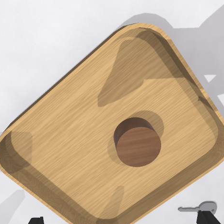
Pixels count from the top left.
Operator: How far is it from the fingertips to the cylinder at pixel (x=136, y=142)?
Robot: approx. 9.7 centimetres
